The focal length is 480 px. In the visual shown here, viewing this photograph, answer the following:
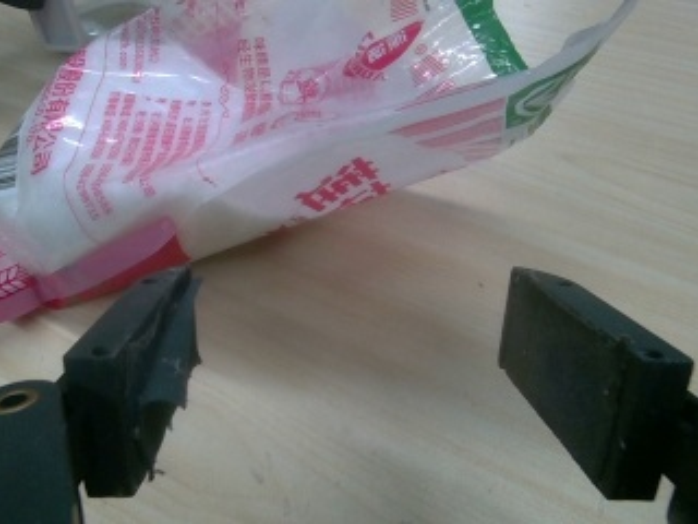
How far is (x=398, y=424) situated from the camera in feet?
0.493

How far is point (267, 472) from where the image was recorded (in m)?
0.138

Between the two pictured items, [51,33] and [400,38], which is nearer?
[400,38]

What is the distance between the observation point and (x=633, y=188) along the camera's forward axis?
22.4cm

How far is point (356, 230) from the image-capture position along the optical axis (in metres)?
0.200

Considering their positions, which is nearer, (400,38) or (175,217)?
(175,217)

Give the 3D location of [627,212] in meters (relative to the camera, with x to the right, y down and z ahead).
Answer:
(0.118, -0.021, 0.214)

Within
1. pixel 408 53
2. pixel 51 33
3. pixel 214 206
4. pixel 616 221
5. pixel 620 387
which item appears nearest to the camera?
pixel 620 387

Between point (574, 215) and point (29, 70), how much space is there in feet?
1.007

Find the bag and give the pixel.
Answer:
(258, 121)

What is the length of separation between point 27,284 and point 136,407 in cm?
11.5

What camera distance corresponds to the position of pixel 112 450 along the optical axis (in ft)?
0.208

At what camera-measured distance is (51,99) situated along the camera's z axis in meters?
0.148

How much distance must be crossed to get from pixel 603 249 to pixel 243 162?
15.2 cm

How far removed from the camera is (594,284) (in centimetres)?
19.0

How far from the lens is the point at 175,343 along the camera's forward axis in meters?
0.082

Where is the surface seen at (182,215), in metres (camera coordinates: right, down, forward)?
(-0.048, -0.013, 0.132)

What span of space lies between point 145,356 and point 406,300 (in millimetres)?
122
